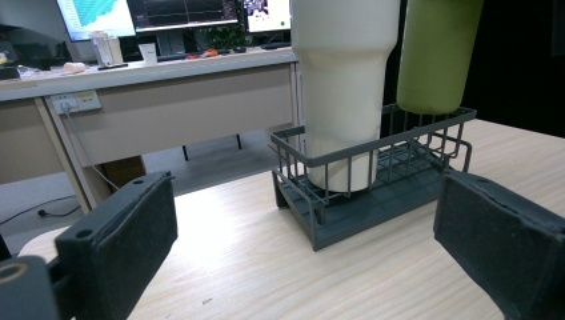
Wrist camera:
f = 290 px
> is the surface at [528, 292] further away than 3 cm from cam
yes
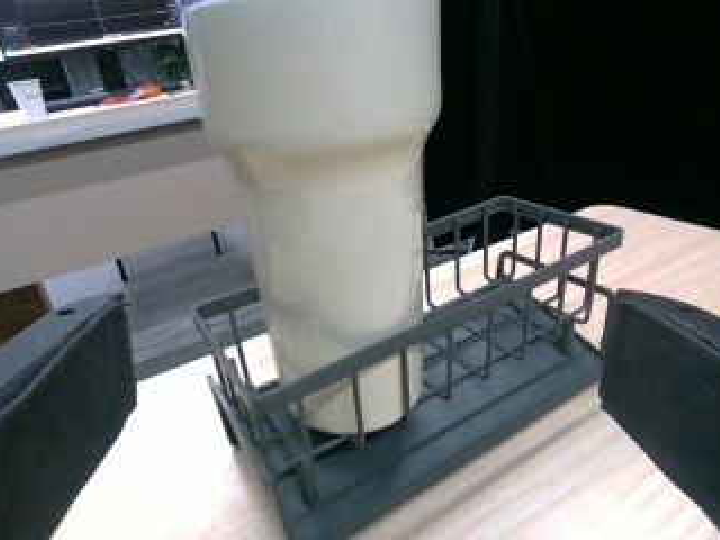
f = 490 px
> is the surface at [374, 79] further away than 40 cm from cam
no
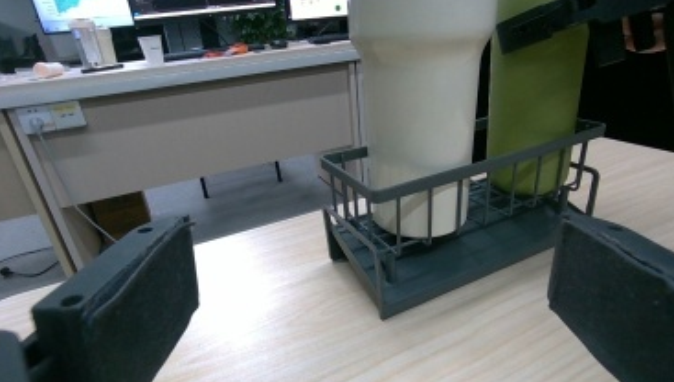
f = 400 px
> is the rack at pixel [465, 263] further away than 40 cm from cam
no
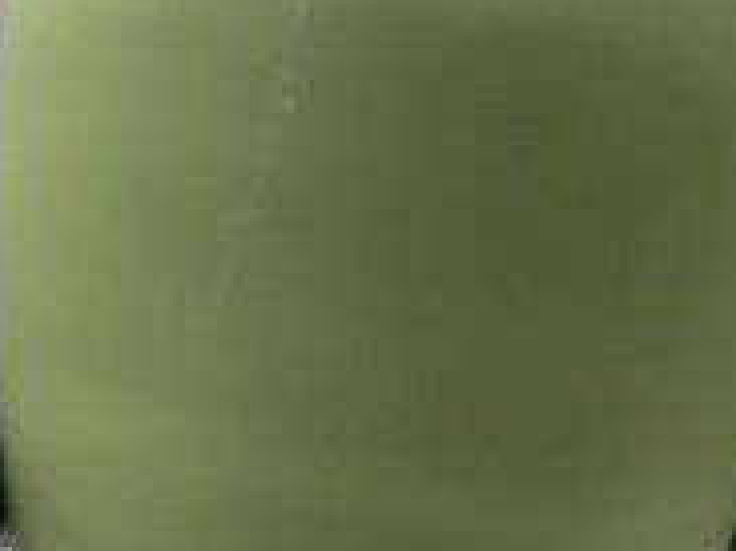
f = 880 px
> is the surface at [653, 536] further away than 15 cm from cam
no
